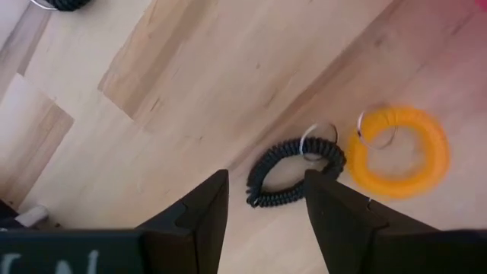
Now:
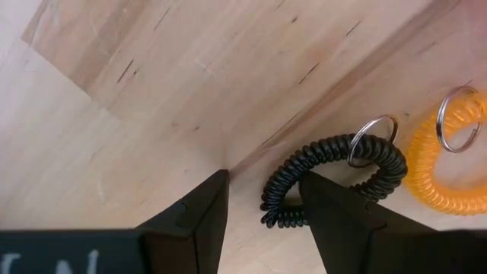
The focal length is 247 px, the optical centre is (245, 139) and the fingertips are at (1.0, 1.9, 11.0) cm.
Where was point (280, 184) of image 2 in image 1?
[258, 175]
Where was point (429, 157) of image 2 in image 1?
[361, 154]
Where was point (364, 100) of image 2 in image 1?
[311, 115]
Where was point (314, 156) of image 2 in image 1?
[279, 153]
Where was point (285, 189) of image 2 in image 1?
[262, 178]
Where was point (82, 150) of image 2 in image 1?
[127, 156]
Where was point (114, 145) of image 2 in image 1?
[147, 152]
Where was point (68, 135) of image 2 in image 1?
[119, 146]
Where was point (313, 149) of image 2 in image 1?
[279, 148]
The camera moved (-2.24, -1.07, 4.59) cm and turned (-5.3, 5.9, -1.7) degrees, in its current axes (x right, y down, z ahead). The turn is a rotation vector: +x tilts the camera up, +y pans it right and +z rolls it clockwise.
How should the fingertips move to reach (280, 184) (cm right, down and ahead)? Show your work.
Same point in image 1: (258, 175)
Lens distortion: small
Without the rotation = (258, 175) rotated by (5.3, -5.9, 1.7) degrees = (232, 152)
Shift in x = 232 - 280 = -48 px
Pixels from centre = 232 - 245 = -13 px
Depth = (focal length × move right - pixels from centre × move ahead) / shift = (247 × (-2.24) - (-13) × 4.59) / (-48) = (-553.28 - (-59.67)) / (-48) = -493.61 / (-48) = 10.3 cm
Right of the camera = (x - centre x) × depth / focal length = (280 - 245) × 10.3 / 247 = 1.5 cm
Down from the camera = (y - centre y) × depth / focal length = (184 - 139) × 10.3 / 247 = 1.9 cm
From the fingertips = (right, down, depth) - fingertips = (1.5, 1.9, 10.3) - (1.0, 1.9, 11.0) = (0.5, 0.0, -0.7) cm
Between the fingers? yes
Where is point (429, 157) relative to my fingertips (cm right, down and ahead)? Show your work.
Same point in image 1: (361, 154)
Lens distortion: small
Without the rotation = (361, 154) rotated by (5.3, -5.9, 1.7) degrees = (331, 134)
Shift in x = 331 - 429 = -98 px
Pixels from centre = 331 - 245 = 86 px
Depth = (focal length × move right - pixels from centre × move ahead) / shift = (247 × (-2.24) - 86 × 4.59) / (-98) = (-553.28 - 394.74) / (-98) = -948.02 / (-98) = 9.7 cm
Right of the camera = (x - centre x) × depth / focal length = (429 - 245) × 9.7 / 247 = 7.2 cm
Down from the camera = (y - centre y) × depth / focal length = (157 - 139) × 9.7 / 247 = 0.7 cm
From the fingertips = (right, down, depth) - fingertips = (7.2, 0.7, 9.7) - (1.0, 1.9, 11.0) = (6.2, -1.2, -1.3) cm
Between the fingers? no
